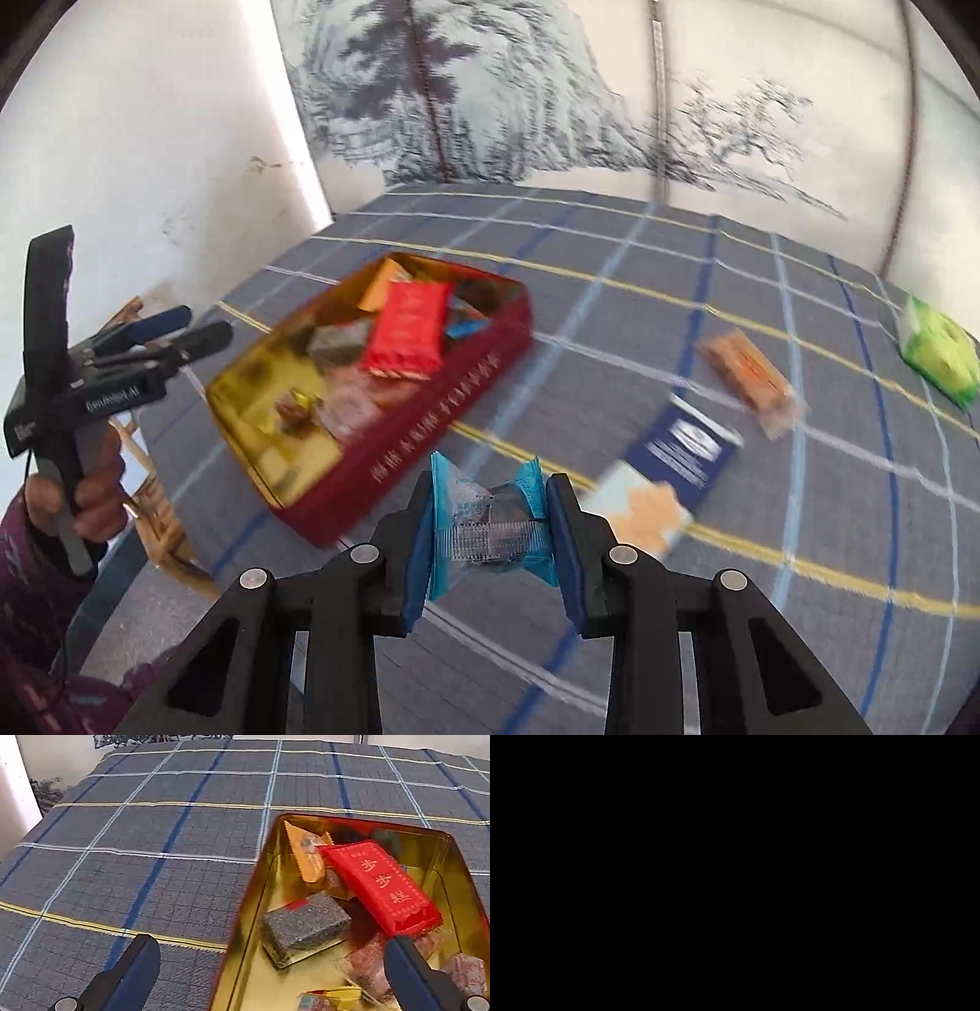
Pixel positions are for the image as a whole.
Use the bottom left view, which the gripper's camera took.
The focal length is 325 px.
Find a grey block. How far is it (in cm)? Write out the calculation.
Location: (307, 927)
Endpoints: (262, 946), (342, 909)
Apparent size = √((342 − 262)² + (946 − 909)²) = 88 px
Physical size ≈ 6.6 cm
Distance from the camera = focal length × physical size ÷ apparent size = 325 × 6.6 ÷ 88 = 24.4 cm
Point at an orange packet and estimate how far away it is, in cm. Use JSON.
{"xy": [308, 851], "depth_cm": 27.9}
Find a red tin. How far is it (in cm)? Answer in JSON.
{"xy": [482, 929], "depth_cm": 19.7}
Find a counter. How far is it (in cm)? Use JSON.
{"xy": [169, 882], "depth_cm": 30.4}
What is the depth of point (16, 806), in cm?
81.1
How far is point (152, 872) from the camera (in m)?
0.317
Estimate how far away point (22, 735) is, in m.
0.697
